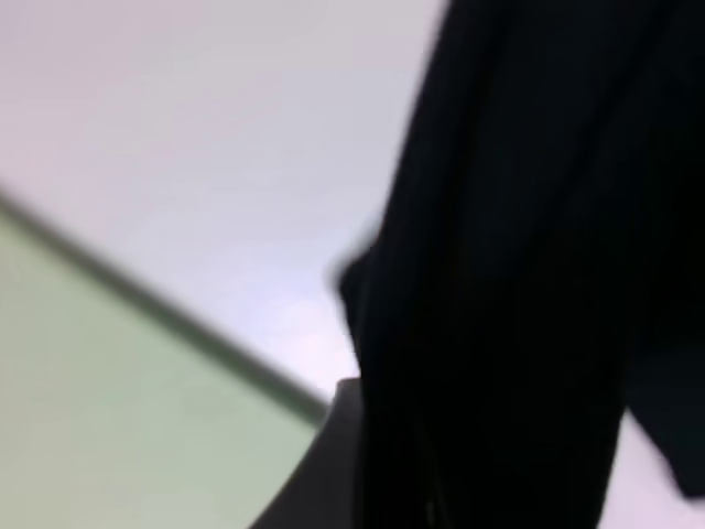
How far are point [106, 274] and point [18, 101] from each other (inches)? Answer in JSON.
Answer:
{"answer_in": 3.6}
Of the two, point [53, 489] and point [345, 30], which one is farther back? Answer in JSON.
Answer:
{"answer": "point [53, 489]"}
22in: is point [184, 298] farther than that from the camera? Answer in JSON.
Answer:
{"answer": false}
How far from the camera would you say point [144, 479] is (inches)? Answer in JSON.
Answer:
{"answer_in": 12.2}
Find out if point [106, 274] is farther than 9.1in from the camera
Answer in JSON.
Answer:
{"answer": true}
